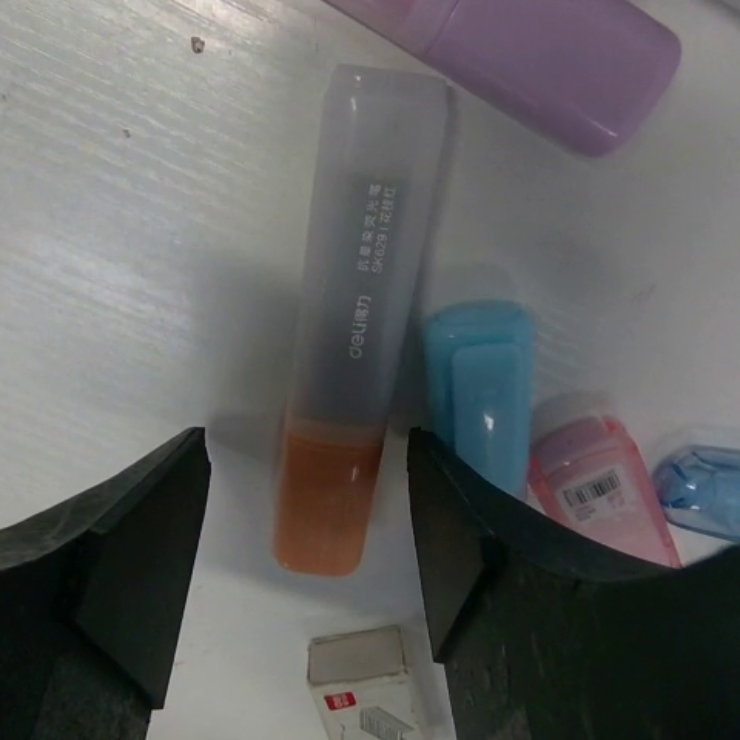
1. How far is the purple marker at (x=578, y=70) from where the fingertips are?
approx 0.097 m
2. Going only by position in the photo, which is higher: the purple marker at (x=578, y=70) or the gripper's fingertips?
the purple marker at (x=578, y=70)
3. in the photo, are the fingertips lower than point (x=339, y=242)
yes
